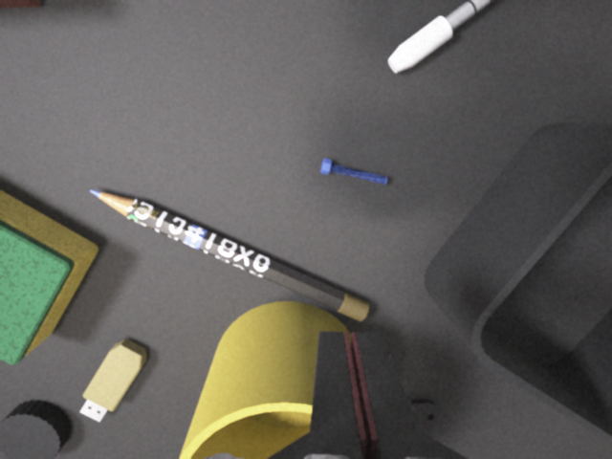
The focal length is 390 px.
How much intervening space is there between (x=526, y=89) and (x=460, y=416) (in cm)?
18.2

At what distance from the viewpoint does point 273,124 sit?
18.5 centimetres

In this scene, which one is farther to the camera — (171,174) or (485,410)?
(485,410)

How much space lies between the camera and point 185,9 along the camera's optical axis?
171mm

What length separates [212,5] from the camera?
0.562 feet

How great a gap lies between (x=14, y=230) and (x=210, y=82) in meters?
0.106

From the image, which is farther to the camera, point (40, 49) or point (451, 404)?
point (451, 404)

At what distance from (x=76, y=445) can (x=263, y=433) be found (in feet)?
0.366

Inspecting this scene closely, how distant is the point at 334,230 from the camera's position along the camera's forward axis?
19.9 centimetres

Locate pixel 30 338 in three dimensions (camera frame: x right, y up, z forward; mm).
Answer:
(-126, -49, 179)

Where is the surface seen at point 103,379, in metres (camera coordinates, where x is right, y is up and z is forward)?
(-0.106, -0.079, 0.207)

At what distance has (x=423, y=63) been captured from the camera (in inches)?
7.08

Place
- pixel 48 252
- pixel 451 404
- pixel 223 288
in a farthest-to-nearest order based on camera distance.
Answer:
1. pixel 451 404
2. pixel 223 288
3. pixel 48 252

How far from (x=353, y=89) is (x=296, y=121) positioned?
30mm

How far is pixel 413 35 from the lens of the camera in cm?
17.1

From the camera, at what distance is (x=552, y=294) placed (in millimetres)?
208

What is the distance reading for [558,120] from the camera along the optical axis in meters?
0.188
